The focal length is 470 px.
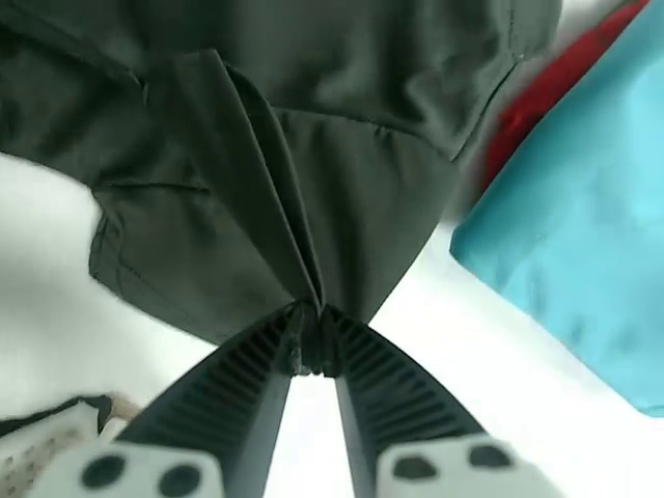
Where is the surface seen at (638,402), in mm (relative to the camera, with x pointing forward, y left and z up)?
(232, -147, -76)

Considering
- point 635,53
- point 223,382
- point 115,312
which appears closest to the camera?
point 223,382

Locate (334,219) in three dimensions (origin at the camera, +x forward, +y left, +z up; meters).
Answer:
(0.211, 0.003, 0.014)

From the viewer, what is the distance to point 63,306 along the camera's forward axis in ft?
0.722

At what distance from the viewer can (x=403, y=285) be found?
9.44 inches

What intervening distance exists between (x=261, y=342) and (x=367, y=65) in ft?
0.464

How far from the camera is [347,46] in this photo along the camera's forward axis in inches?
7.96

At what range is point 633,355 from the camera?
219mm

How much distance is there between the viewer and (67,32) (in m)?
0.187

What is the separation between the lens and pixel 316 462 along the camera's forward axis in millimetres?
258

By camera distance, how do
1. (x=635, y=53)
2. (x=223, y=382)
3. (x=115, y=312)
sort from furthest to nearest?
(x=115, y=312) > (x=635, y=53) > (x=223, y=382)

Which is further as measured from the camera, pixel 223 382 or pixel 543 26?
pixel 543 26

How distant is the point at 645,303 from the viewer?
0.211 m

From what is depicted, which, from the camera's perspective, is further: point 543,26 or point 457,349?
point 457,349

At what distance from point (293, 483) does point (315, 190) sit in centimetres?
16.4

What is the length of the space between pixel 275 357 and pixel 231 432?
25 millimetres

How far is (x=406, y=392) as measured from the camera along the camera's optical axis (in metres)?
0.097

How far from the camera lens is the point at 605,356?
0.721 ft

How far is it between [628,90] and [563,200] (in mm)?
47

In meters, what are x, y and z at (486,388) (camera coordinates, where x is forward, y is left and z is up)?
(0.261, -0.080, -0.078)

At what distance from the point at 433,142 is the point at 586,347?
0.118 metres

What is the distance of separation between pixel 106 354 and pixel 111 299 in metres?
0.028

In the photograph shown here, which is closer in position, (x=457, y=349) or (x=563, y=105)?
(x=563, y=105)
